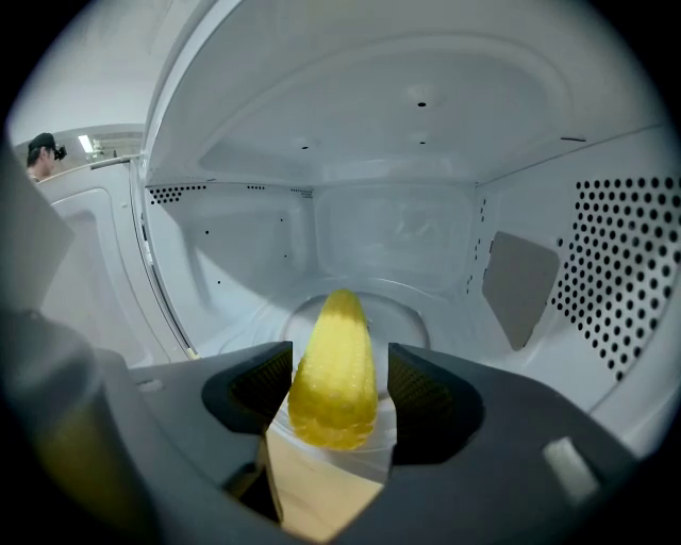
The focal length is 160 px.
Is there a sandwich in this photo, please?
No, there is no sandwich in view.
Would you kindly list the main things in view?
A yellow corn cob, a dark gripper, the inside of a white microwave with its open door, and a person in a dark cap in the background.
Estimate the distance between the camera and the white microwave seen at (x=426, y=214). Use cm. A rough figure will do. Leave out the unit.
22
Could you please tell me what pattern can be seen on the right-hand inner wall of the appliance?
Rows of small dark holes
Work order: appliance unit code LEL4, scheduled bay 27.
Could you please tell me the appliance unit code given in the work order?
LEL4
